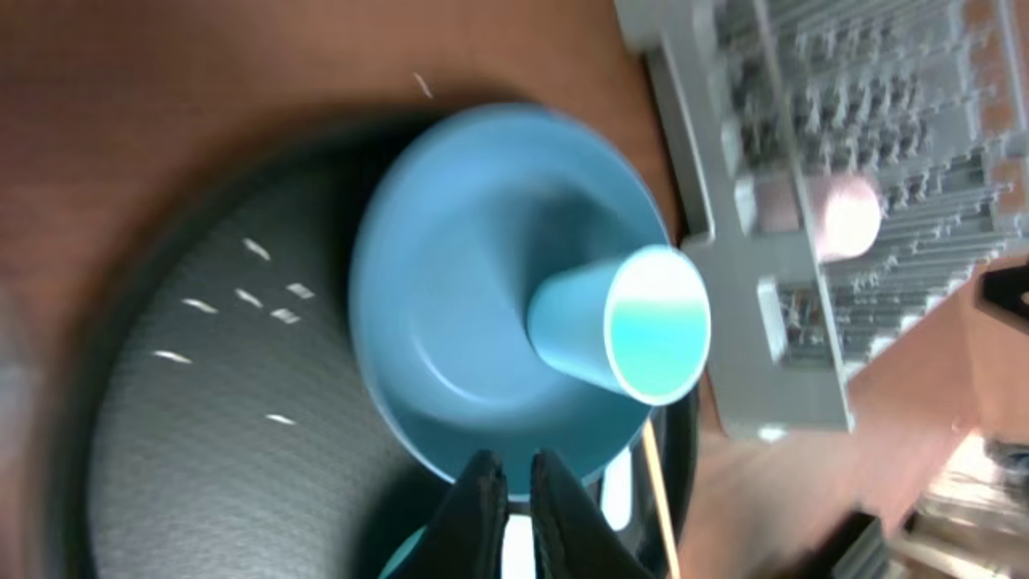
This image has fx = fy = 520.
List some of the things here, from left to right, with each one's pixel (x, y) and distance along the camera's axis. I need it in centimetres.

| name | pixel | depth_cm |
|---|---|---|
| black round tray | [222, 422] | 23.5 |
| blue plate | [454, 245] | 29.9 |
| light blue cup | [637, 325] | 29.8 |
| wooden chopstick | [650, 449] | 36.1 |
| gray dish rack | [754, 98] | 33.4 |

